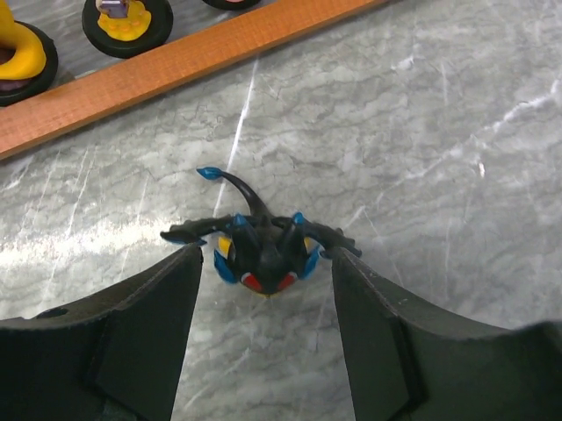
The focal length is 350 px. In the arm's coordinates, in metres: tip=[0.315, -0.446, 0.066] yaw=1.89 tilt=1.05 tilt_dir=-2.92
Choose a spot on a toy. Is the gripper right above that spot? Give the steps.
Toy: pixel (266, 252)
Going straight down, the gripper lands at: (266, 253)
Gap right in the picture ≈ -0.001 m
Gap up in the picture ≈ -0.001 m
Picture right, in the arm's axes = (cos(yaw), sin(yaw)) = (cos(1.89), sin(1.89)) = (-0.314, 0.949)
Picture up, in the arm's axes = (-sin(yaw), cos(yaw)) = (-0.949, -0.314)
Move = gap right × picture right + gap up × picture up = -0.001 × (-0.314, 0.949) + (-0.001) × (-0.949, -0.314) = (0.001, -0.001) m
Goal = tip + move = (0.315, -0.446) + (0.001, -0.001) = (0.316, -0.447) m
Distance to move = √(0.001² + (-0.001)²) = 0.001 m
Lined up (within 0.02 m)? 0.001 < 0.02, so yes
